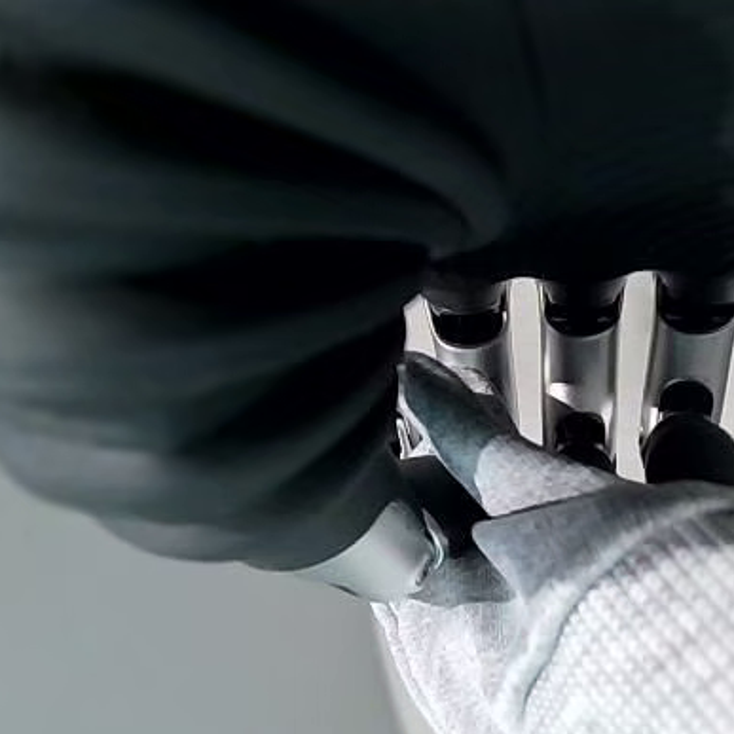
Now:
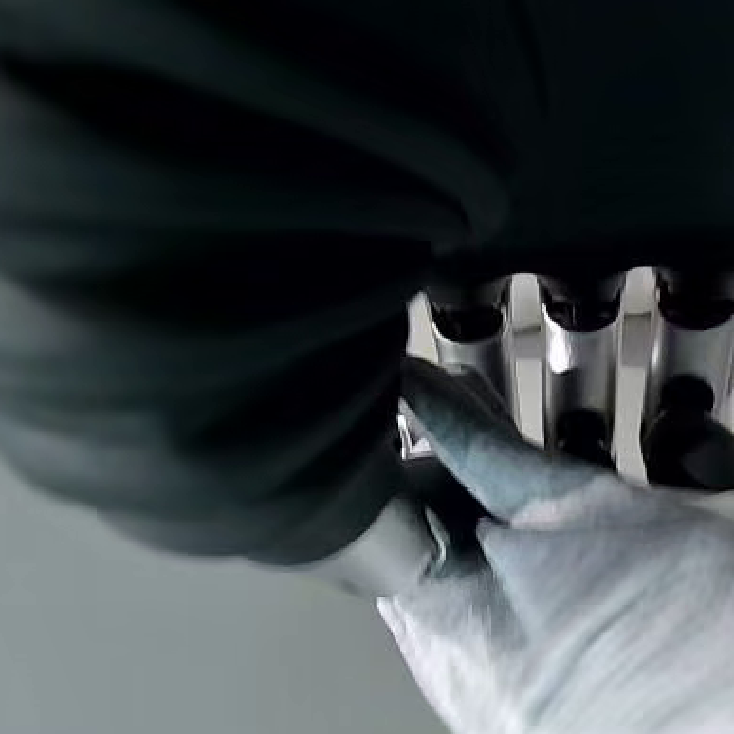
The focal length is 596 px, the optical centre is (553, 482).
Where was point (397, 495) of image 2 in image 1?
on the gripper
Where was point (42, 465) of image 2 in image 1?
on the gripper
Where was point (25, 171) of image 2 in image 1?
on the gripper
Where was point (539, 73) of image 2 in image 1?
on the gripper
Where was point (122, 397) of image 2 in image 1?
on the gripper
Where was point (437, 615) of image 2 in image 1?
moved
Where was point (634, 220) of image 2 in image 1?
on the gripper
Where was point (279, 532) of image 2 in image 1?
on the gripper
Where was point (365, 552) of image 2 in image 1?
on the gripper
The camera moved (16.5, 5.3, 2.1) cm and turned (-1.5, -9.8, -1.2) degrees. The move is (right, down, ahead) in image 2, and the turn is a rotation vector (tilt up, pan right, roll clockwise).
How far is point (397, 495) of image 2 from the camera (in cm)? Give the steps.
In image 1: it moves with the camera, so can't triangulate
Depth ≈ 9.5 cm
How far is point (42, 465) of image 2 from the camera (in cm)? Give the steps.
In image 1: it moves with the camera, so can't triangulate
Depth ≈ 6.2 cm
